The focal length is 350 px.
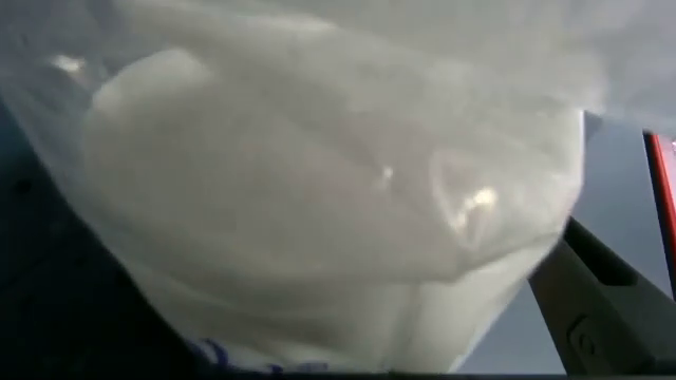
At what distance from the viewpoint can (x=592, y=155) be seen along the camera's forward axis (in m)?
0.308

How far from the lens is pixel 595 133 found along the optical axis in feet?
1.094

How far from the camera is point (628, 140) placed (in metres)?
0.325

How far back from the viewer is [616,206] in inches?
10.31

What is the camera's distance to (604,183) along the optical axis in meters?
0.281

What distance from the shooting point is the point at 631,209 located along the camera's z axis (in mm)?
259

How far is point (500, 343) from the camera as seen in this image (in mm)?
189

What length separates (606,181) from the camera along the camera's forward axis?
283 millimetres

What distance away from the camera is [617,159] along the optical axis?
303mm
